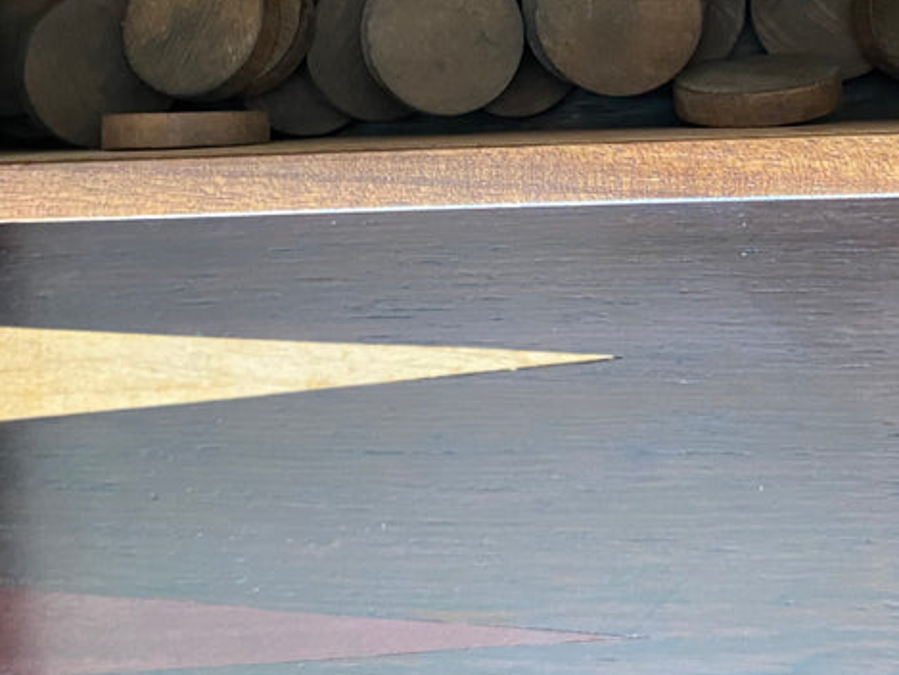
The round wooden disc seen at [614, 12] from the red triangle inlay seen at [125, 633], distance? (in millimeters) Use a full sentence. Taking depth into account, the round wooden disc seen at [614, 12] and the red triangle inlay seen at [125, 633] are 140 mm apart.
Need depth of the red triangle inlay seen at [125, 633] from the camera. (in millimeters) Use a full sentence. From the viewpoint of this photo, the red triangle inlay seen at [125, 633] is 353 mm away.
